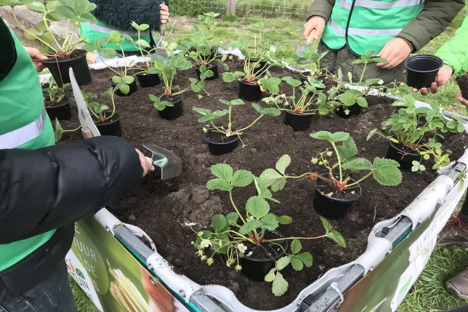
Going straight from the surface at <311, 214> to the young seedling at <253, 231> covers 7.9 inches.
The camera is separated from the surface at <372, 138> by 58.0 inches.
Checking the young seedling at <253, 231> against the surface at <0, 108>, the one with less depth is the surface at <0, 108>.
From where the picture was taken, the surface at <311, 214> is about 45.9 inches away.
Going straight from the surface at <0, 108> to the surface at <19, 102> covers 1.8 inches.
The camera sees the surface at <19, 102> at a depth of 37.1 inches.
